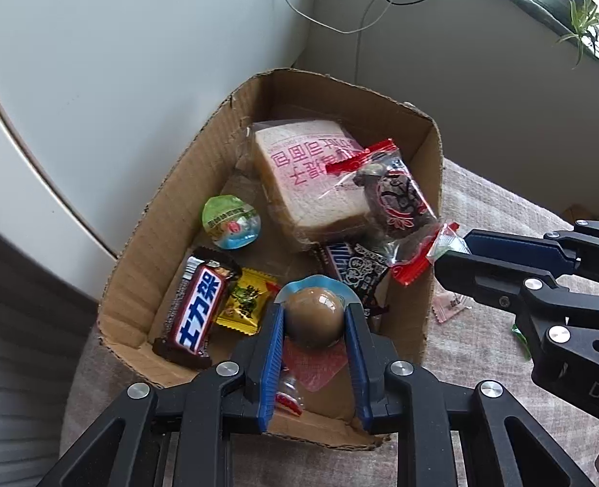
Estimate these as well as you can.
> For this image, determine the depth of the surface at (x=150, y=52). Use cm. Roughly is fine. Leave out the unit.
16
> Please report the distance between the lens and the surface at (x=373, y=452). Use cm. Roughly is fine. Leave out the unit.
17
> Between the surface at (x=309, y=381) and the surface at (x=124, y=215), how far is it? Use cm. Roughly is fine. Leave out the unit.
19
